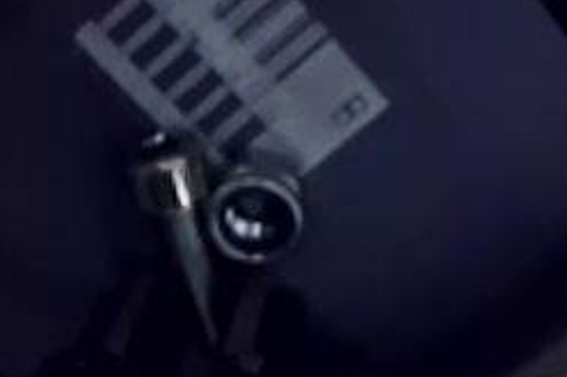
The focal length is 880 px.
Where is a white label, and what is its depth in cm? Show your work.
Location: (213, 49)
Opposite edges: (169, 127), (301, 3)
Size in the image = √((301 - 169)² + (127 - 3)²) = 181 px
Real size ≈ 3.4 cm
Distance = focal length · real size / size in the image = 880 · 3.4 / 181 = 16.5 cm
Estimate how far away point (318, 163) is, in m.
0.169
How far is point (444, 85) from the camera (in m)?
0.164
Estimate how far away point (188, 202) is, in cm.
16.0
